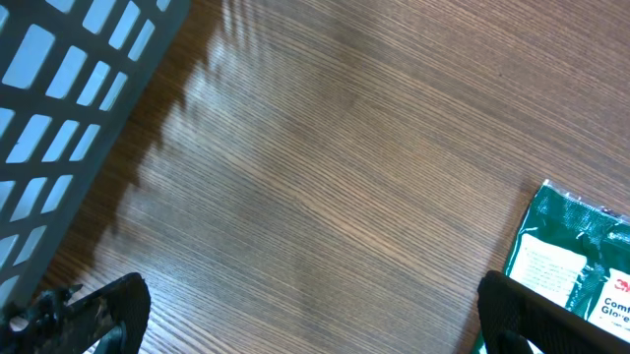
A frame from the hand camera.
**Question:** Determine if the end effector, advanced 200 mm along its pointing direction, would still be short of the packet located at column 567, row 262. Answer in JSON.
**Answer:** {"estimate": false}

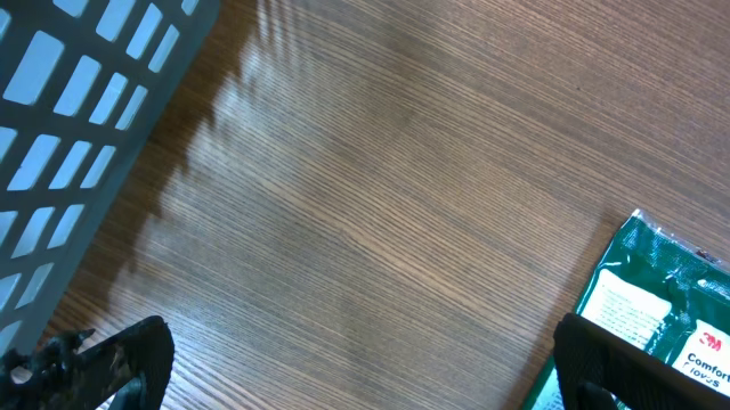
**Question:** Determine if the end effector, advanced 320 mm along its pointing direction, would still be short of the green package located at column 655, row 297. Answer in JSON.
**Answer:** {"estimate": false}

